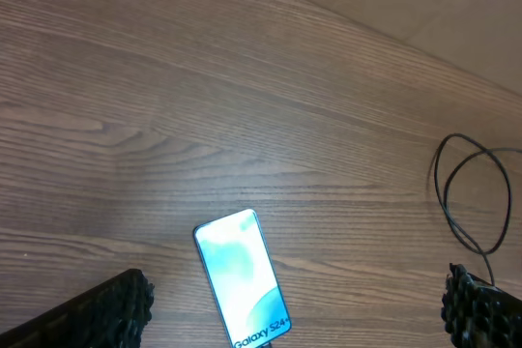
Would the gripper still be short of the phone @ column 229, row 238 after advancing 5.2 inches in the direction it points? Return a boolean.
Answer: true
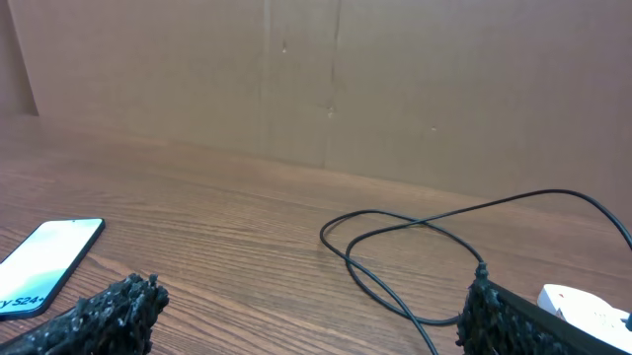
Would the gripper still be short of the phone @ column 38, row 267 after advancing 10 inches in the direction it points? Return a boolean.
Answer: false
